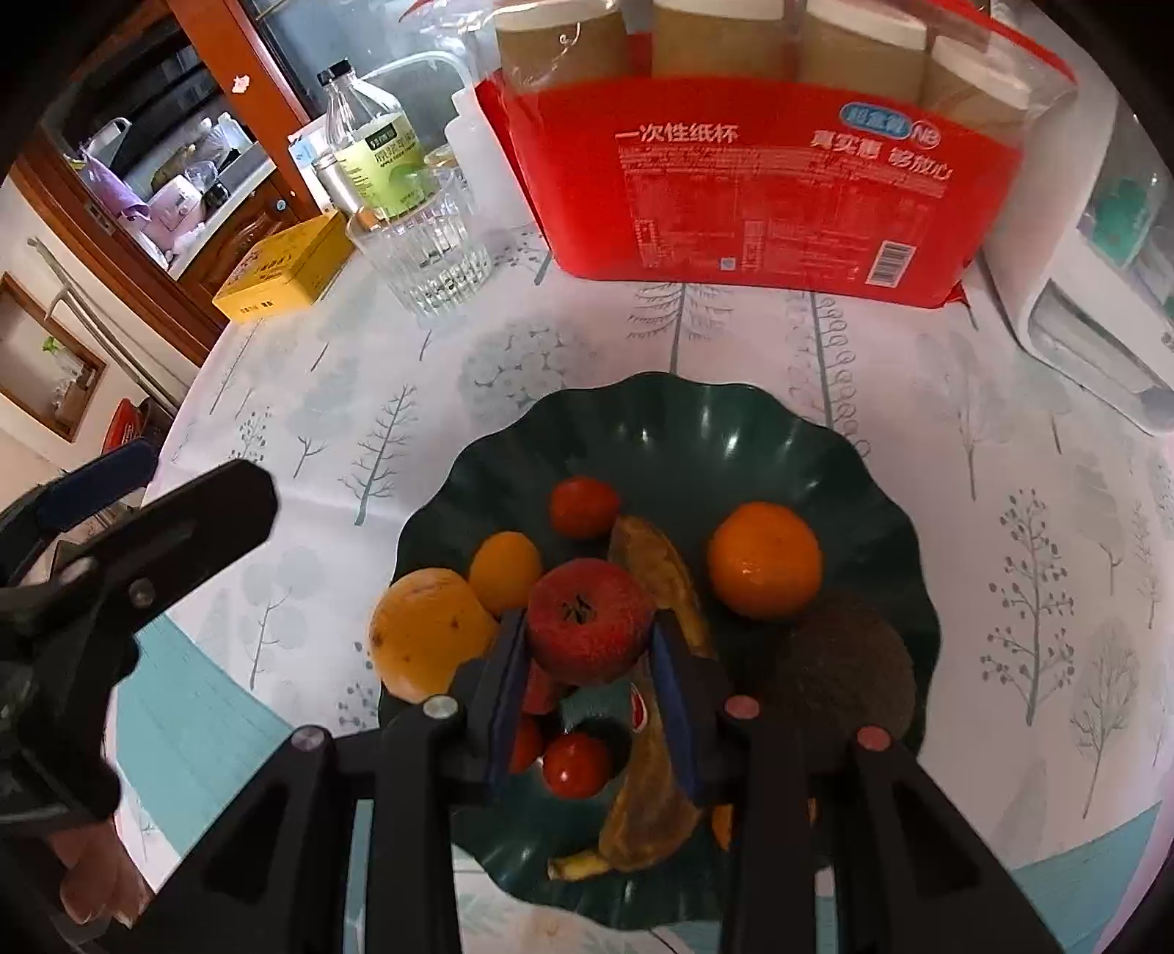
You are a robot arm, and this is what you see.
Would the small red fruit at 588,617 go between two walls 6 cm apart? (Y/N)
Y
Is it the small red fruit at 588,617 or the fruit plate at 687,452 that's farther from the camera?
the fruit plate
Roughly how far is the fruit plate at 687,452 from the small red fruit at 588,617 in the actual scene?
4.5 in
